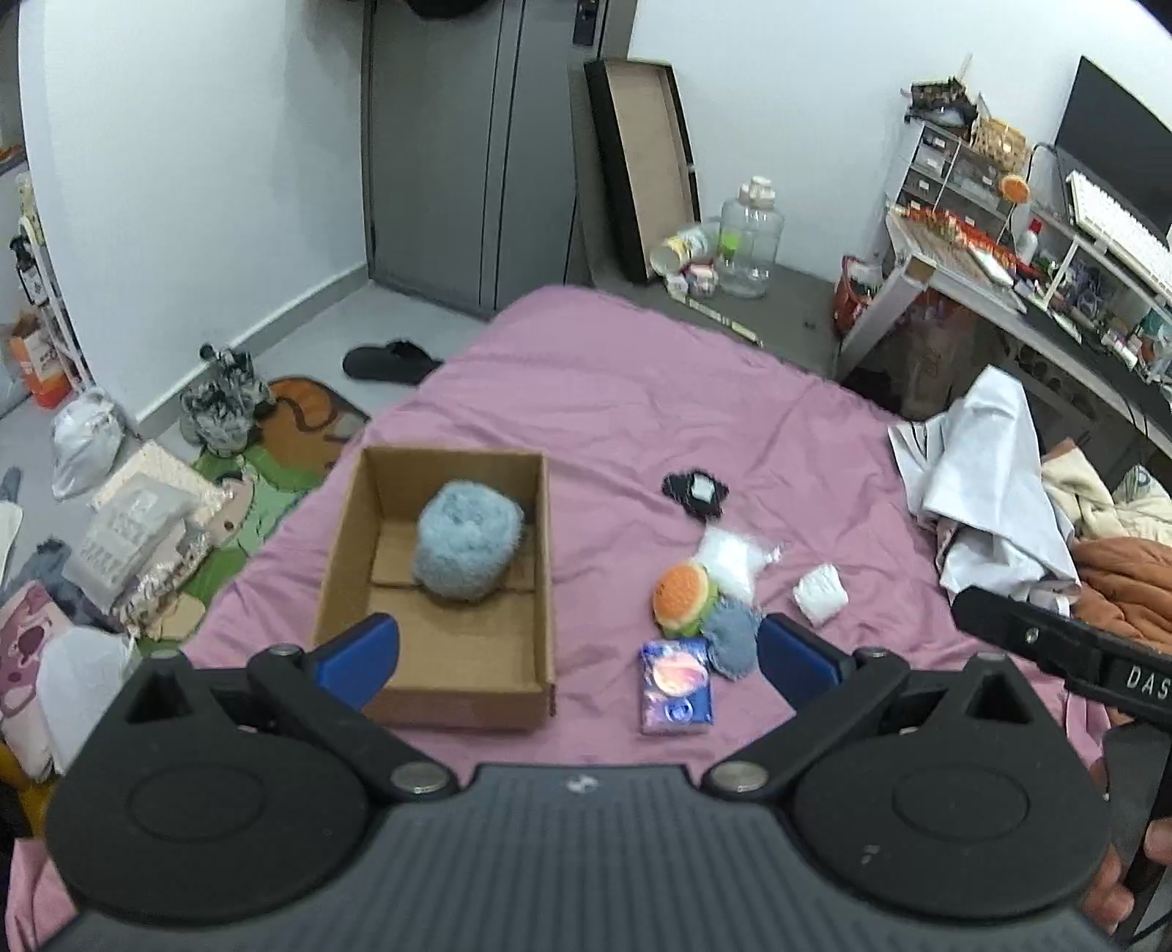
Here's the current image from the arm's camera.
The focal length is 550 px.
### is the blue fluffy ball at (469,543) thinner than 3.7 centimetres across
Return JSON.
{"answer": false}

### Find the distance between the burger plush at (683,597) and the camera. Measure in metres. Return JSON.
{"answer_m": 0.432}

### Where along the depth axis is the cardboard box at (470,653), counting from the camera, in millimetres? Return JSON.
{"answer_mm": 412}

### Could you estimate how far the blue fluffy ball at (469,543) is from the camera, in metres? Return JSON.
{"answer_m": 0.401}

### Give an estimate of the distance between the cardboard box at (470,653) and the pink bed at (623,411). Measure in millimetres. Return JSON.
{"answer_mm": 332}

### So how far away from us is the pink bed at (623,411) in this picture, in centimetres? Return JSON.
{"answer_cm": 62.1}

